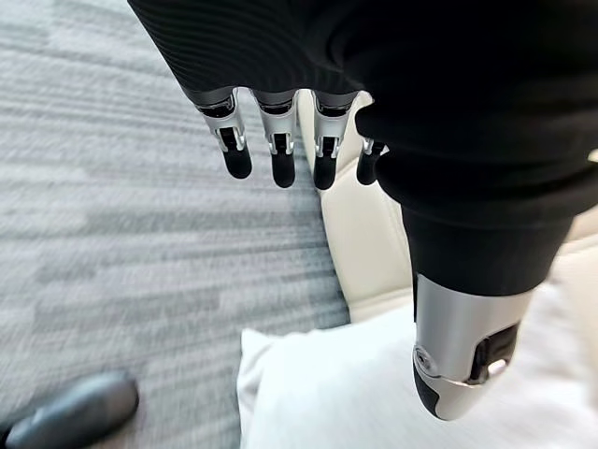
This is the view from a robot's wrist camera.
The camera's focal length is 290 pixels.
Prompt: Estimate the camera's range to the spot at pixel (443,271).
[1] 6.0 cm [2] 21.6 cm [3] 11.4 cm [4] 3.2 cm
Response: [1] 6.0 cm

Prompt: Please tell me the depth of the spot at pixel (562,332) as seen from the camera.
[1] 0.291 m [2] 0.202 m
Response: [2] 0.202 m

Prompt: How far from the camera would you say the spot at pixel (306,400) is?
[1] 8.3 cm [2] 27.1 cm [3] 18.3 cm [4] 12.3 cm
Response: [2] 27.1 cm

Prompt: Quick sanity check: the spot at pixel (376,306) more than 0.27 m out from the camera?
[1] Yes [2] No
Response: [1] Yes

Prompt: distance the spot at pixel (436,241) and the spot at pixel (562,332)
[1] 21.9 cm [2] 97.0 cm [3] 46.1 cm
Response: [1] 21.9 cm

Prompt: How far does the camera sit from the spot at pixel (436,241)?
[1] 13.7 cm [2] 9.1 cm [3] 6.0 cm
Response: [3] 6.0 cm

